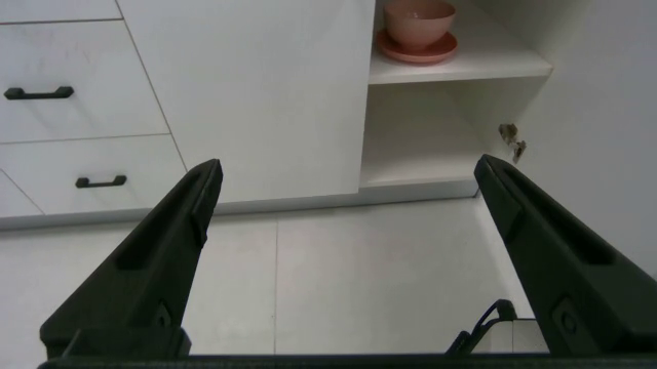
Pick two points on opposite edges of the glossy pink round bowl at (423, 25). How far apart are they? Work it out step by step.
Actual size ≈ 12.2 cm
Opposite edges: (386, 25), (450, 25)
Size in the image = 450 - 386 = 64 px
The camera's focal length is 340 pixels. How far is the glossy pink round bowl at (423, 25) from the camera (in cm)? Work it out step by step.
Distance = focal length · actual size / size in the image = 340 · 12.2 / 64 = 64.8 cm
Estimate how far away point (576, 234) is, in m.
0.089
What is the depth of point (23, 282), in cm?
78.5
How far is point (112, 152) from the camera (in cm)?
68.1
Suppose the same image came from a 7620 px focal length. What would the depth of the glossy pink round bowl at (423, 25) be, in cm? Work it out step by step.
Distance = focal length · actual size / size in the image = 7620 · 12.2 / 64 = 1452.6 cm
